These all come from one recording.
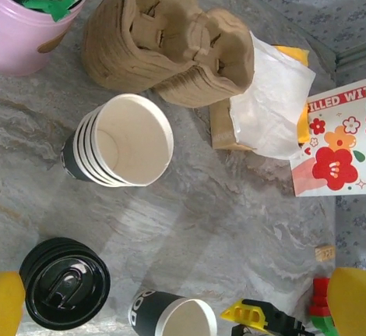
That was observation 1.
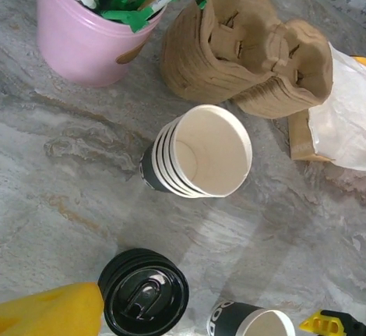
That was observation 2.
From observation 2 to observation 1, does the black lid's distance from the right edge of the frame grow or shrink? grow
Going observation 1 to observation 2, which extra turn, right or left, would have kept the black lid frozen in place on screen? right
